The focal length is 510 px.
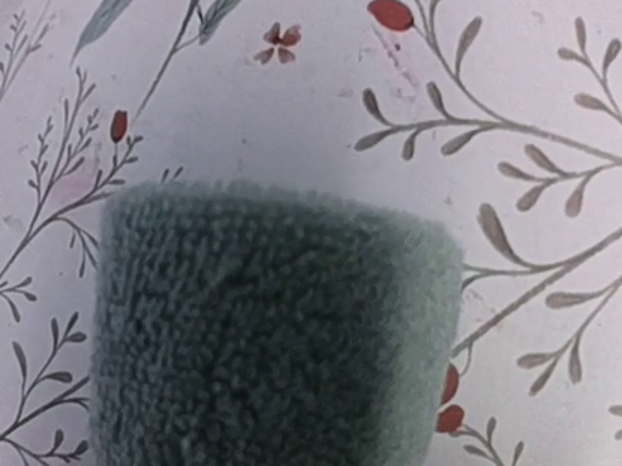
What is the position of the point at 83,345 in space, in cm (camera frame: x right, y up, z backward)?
(-5.7, -2.8, -11.6)

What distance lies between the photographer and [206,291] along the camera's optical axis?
0.203 ft

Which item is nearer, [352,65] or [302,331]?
[302,331]

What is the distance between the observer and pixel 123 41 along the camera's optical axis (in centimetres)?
12.2

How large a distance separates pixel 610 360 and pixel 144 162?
4.28 inches

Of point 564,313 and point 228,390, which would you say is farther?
point 564,313

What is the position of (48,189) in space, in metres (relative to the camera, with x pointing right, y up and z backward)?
(-0.070, 0.012, -0.124)

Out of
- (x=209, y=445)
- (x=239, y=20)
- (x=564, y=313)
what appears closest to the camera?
(x=209, y=445)

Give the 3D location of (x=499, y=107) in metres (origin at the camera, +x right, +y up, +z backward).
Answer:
(0.037, 0.025, -0.094)

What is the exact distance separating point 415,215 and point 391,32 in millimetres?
39

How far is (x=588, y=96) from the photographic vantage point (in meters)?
0.09

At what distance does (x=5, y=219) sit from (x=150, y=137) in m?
0.06

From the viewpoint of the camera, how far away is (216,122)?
0.11 m

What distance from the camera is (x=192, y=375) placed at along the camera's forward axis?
6.0cm

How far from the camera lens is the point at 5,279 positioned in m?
0.13

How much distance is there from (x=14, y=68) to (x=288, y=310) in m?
0.13

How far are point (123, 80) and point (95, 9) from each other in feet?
0.09

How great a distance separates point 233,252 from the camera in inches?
2.48

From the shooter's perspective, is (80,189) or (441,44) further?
(80,189)

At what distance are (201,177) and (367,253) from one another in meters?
0.06

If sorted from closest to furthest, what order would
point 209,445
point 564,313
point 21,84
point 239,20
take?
1. point 209,445
2. point 564,313
3. point 239,20
4. point 21,84

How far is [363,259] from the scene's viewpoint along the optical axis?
65 mm

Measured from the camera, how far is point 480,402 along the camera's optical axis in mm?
90
